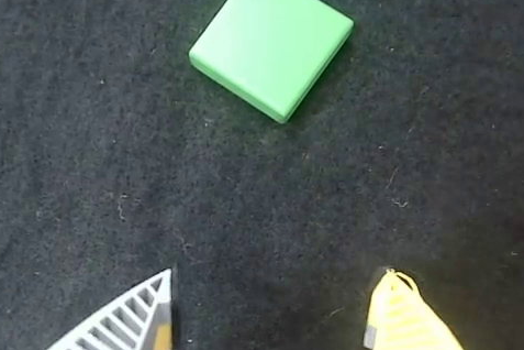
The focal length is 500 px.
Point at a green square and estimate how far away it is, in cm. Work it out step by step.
Position in the image: (271, 41)
Edges: (222, 6), (319, 77)
Apparent size = sqrt((319 - 222)^2 + (77 - 6)^2) = 120 px
Actual size: about 3.6 cm
Depth = focal length * actual size / apparent size = 500 * 3.6 / 120 = 15.0 cm
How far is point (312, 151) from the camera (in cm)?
14.9
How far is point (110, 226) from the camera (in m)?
0.153
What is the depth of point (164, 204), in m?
0.152
